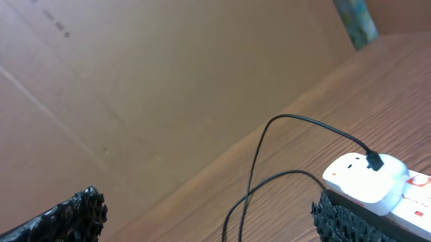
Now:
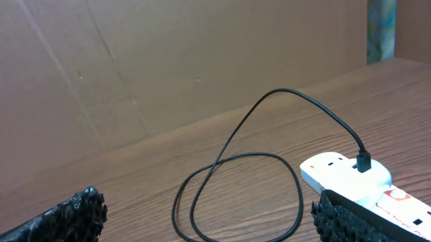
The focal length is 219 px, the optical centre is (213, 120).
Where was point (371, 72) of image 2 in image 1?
[362, 58]
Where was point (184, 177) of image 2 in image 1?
[223, 216]
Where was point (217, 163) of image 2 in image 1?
[248, 193]
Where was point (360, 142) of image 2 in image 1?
[362, 144]
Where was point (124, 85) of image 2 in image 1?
[145, 146]
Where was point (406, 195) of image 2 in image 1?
[428, 179]
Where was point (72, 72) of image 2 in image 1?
[98, 150]
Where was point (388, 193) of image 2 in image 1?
[411, 182]
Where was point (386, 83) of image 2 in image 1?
[379, 64]
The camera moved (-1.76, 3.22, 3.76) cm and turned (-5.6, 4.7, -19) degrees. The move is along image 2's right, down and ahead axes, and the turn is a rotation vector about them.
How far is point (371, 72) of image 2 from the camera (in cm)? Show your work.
Match in image 1: (362, 58)
Lens distortion: small
With the camera's turn undone = (362, 58) rotated by (5.6, -4.7, 19) degrees = (355, 87)
Shift in x = 355 − 371 = -16 px
Pixels from centre = 355 − 213 = 142 px
Depth = (focal length × move right − pixels from centre × move ahead) / shift = (219 × (-1.76) − 142 × 3.76) / (-16) = (-385.44 − 533.92) / (-16) = -919.36 / (-16) = 57.5 cm
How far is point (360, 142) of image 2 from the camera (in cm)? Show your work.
Match in image 1: (362, 144)
Lens distortion: small
With the camera's turn undone = (362, 144) rotated by (5.6, -4.7, 19) degrees = (324, 164)
Shift in x = 324 − 360 = -36 px
Pixels from centre = 324 − 213 = 111 px
Depth = (focal length × move right − pixels from centre × move ahead) / shift = (219 × (-1.76) − 111 × 3.76) / (-36) = (-385.44 − 417.36) / (-36) = -802.8 / (-36) = 22.3 cm
